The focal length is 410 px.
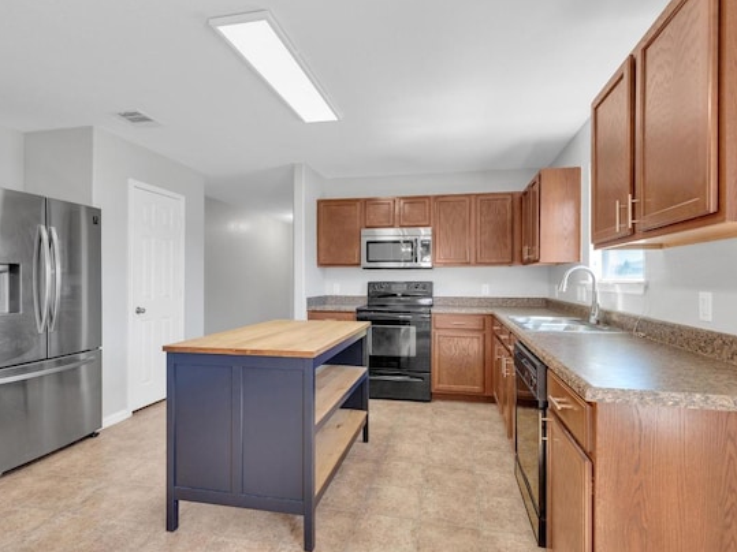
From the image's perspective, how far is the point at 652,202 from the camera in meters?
1.43

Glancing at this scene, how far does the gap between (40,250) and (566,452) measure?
3.26m

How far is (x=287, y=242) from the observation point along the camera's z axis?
962cm

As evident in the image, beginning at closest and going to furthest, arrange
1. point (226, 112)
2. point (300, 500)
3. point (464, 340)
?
point (300, 500), point (226, 112), point (464, 340)

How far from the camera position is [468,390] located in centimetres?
402

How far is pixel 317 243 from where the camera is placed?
4789 mm

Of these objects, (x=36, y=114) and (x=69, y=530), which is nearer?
(x=69, y=530)

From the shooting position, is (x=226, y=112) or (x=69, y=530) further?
(x=226, y=112)

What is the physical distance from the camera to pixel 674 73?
1289 millimetres

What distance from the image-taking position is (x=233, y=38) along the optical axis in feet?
6.79

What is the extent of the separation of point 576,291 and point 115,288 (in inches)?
153

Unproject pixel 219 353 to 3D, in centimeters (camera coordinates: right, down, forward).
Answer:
(-69, 36, 190)

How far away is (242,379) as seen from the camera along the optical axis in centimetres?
190

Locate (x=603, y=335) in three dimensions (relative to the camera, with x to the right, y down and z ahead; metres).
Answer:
(1.27, 0.32, 2.23)

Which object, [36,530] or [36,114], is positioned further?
[36,114]

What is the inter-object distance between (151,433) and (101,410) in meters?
0.45

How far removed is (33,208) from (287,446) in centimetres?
237

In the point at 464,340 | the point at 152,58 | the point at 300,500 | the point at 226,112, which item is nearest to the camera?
the point at 300,500

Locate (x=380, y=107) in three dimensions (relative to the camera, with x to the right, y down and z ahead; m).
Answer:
(0.09, -1.22, 2.97)

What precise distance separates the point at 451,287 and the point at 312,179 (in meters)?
2.03

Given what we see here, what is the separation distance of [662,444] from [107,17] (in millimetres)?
2766

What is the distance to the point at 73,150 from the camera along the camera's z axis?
133 inches

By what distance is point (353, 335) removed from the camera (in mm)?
2485
